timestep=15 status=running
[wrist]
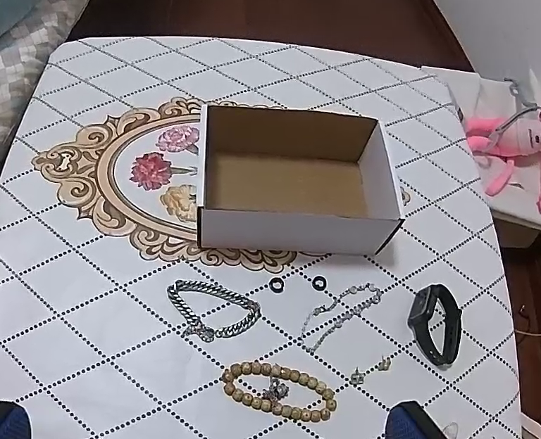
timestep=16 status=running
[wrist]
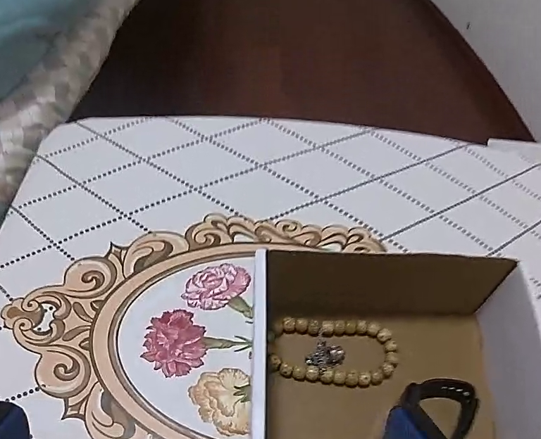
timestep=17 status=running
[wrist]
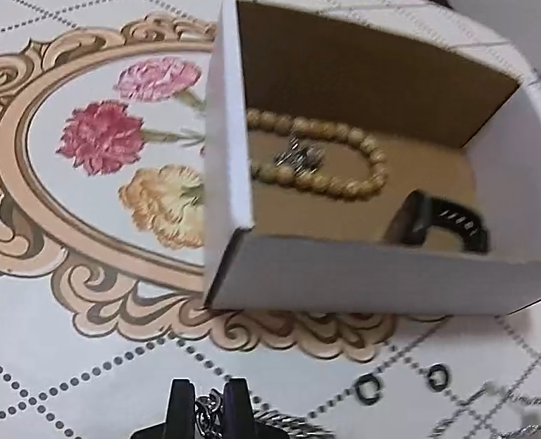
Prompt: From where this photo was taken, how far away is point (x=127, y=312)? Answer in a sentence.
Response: Seen from the camera, point (x=127, y=312) lies at a depth of 16.4 cm.

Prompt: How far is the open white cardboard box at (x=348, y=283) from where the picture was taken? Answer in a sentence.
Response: The open white cardboard box at (x=348, y=283) has a depth from the camera of 15.4 cm.

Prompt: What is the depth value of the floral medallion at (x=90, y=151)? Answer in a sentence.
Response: The z-distance from the camera to the floral medallion at (x=90, y=151) is 19.5 cm.

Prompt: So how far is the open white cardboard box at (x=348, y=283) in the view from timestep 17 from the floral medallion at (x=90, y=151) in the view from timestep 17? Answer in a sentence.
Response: The distance separating the open white cardboard box at (x=348, y=283) in the view from timestep 17 and the floral medallion at (x=90, y=151) in the view from timestep 17 is roughly 13.4 cm.

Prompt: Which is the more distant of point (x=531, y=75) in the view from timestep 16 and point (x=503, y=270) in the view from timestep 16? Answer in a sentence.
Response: As for point (x=531, y=75) in the view from timestep 16 and point (x=503, y=270) in the view from timestep 16, the farther away is point (x=531, y=75) in the view from timestep 16.

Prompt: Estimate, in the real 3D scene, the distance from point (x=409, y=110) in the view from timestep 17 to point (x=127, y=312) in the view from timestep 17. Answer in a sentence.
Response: distance from point (x=409, y=110) in the view from timestep 17 to point (x=127, y=312) in the view from timestep 17 is roughly 18.7 cm

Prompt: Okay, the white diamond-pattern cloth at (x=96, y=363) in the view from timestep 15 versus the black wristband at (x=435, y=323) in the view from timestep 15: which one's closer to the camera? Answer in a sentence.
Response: Of the white diamond-pattern cloth at (x=96, y=363) in the view from timestep 15 and the black wristband at (x=435, y=323) in the view from timestep 15, the camera is closer to the white diamond-pattern cloth.

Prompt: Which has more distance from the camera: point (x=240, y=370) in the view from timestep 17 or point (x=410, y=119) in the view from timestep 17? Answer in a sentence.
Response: Between point (x=240, y=370) in the view from timestep 17 and point (x=410, y=119) in the view from timestep 17, the one that lies farther from the camera is point (x=410, y=119) in the view from timestep 17.

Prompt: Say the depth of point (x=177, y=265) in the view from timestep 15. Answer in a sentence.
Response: Point (x=177, y=265) in the view from timestep 15 sits 38.3 cm from the camera.

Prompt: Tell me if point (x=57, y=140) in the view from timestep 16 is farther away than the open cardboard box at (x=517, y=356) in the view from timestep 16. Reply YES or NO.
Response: YES

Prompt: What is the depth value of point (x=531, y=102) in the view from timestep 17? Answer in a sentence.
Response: The z-distance from the camera to point (x=531, y=102) in the view from timestep 17 is 20.9 cm.

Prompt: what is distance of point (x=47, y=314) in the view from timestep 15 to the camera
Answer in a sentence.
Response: Point (x=47, y=314) in the view from timestep 15 sits 33.7 cm from the camera.

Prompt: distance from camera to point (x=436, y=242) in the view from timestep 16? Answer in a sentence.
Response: Point (x=436, y=242) in the view from timestep 16 is at a depth of 34.4 cm.

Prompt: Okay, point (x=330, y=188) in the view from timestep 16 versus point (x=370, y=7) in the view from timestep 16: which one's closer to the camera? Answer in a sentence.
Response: For point (x=330, y=188) in the view from timestep 16 versus point (x=370, y=7) in the view from timestep 16, closer to the camera is point (x=330, y=188) in the view from timestep 16.

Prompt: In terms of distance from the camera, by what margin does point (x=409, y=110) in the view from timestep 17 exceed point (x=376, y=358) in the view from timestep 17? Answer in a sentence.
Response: Relative to point (x=376, y=358) in the view from timestep 17, point (x=409, y=110) in the view from timestep 17 is further back by 5.4 cm.

